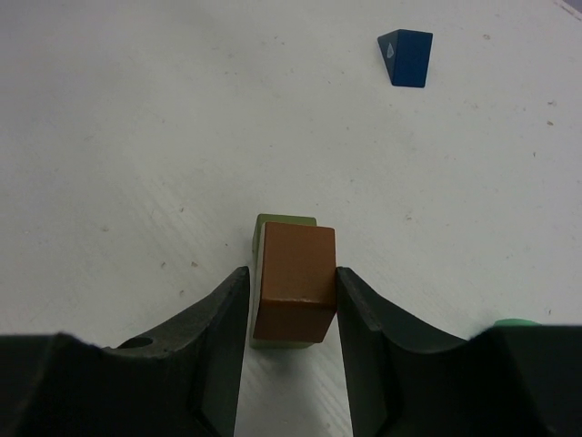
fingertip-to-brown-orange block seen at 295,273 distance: 0.9 centimeters
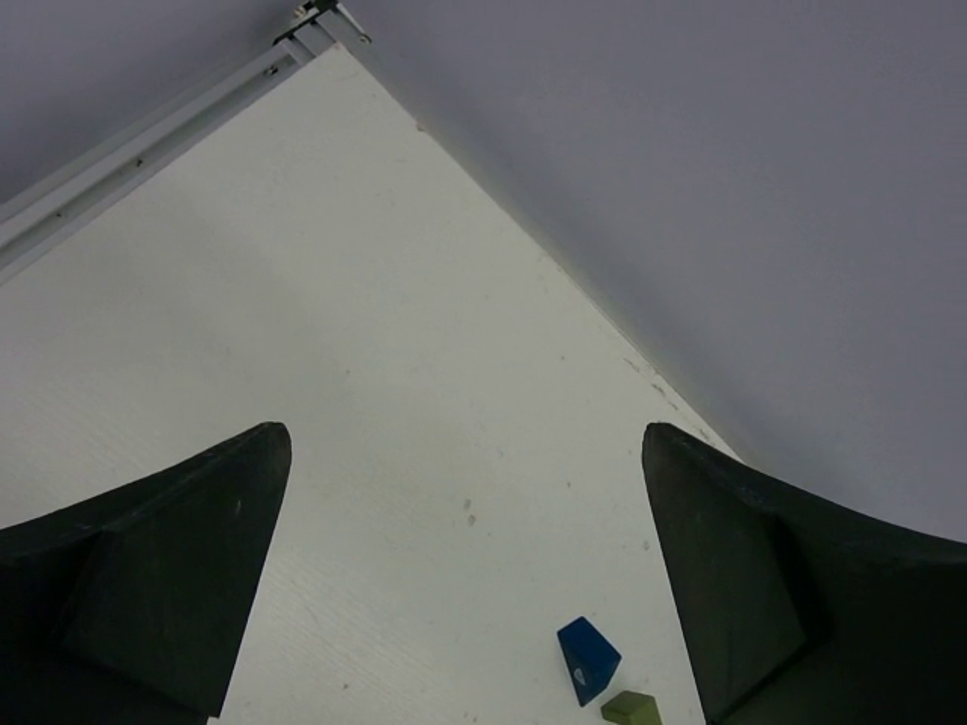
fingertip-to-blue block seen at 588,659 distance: 34.1 centimeters
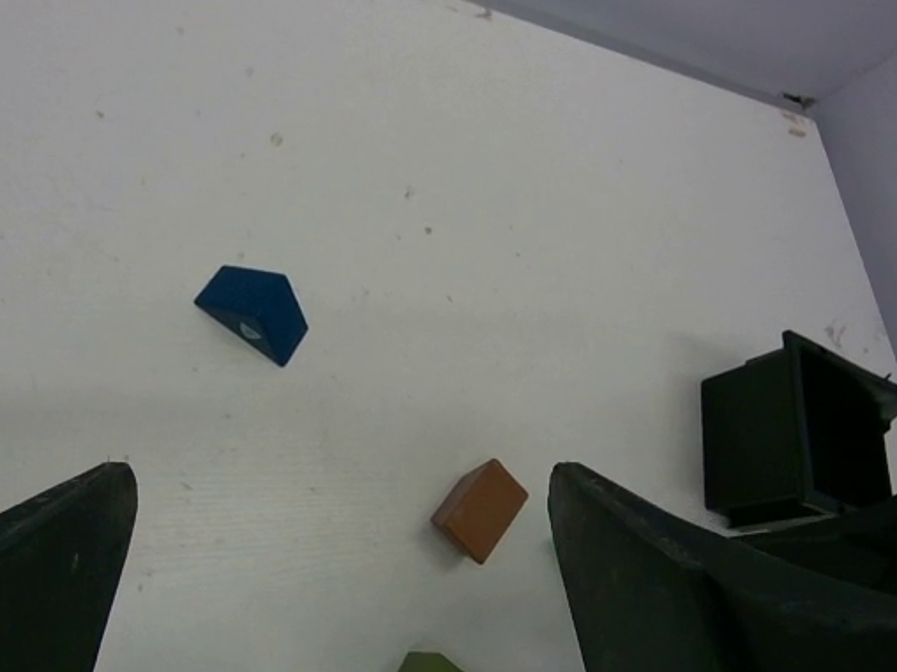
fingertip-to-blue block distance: 20.8 centimeters
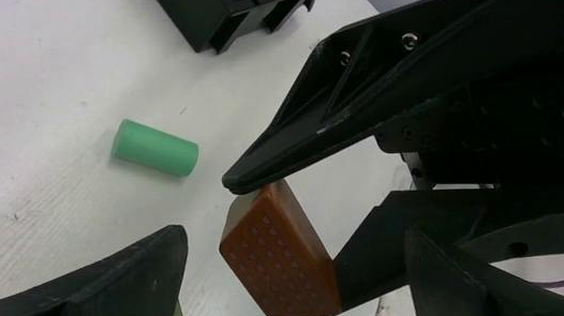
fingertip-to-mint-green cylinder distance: 21.6 centimeters
